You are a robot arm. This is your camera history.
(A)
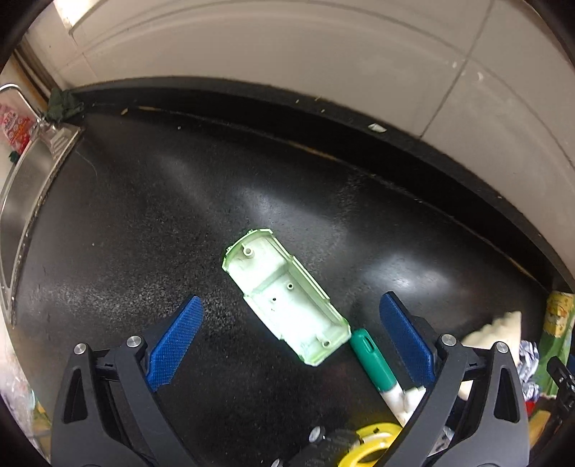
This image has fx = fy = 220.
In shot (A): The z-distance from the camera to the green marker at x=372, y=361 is 11 centimeters.
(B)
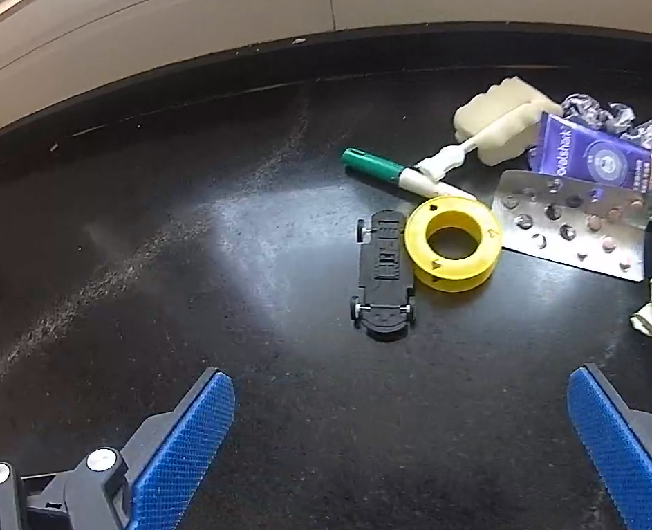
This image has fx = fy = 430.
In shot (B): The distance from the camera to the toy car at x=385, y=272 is 24 centimeters.
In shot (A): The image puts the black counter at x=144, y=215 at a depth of 15 centimeters.
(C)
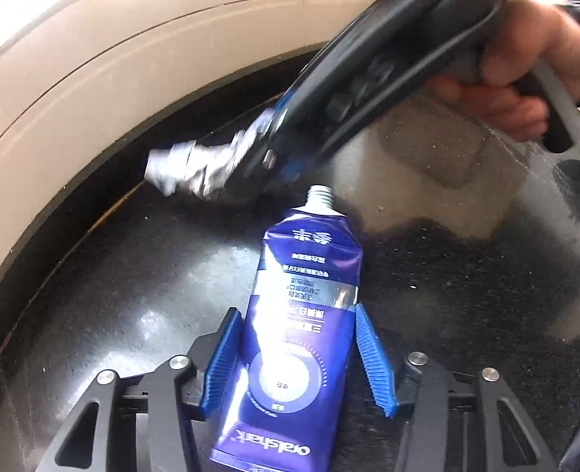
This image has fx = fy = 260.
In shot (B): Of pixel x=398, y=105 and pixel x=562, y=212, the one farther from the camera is pixel x=398, y=105.
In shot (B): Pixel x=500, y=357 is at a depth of 21 centimeters.
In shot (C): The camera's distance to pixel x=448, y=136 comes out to 22 centimeters.
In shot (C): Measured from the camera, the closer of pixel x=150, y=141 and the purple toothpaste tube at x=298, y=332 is the purple toothpaste tube at x=298, y=332.
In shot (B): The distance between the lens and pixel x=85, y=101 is 37 centimeters.
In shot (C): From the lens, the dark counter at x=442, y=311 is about 12 centimeters away.
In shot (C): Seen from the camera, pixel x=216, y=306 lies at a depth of 14 centimeters.
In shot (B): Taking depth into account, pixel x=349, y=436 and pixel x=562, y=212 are 19 centimeters apart.
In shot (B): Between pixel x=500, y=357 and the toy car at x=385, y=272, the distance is 8 centimeters.
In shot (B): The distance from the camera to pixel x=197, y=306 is 26 centimeters.
